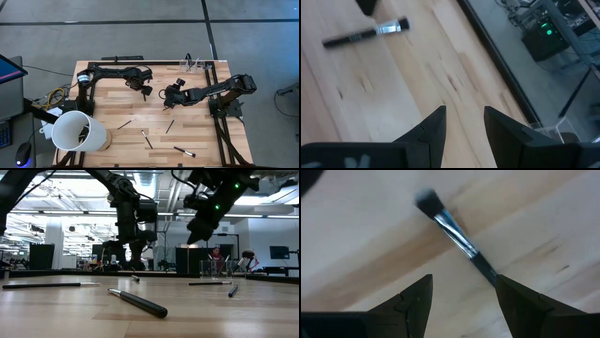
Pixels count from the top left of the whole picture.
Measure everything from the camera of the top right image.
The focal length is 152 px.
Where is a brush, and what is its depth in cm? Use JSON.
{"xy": [366, 34], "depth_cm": 22.5}
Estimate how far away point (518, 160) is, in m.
0.063
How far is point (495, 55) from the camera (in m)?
0.363
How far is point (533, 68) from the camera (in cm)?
228.9
